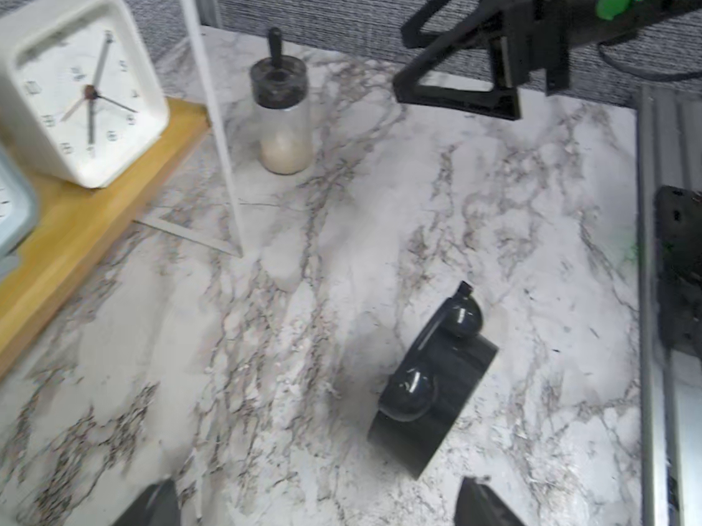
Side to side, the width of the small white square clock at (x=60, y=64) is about 3.6 in.
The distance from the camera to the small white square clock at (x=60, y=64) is 8.9 in.
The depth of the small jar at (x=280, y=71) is 17.1 in.
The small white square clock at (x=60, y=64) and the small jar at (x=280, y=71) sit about 9.9 in from each other.
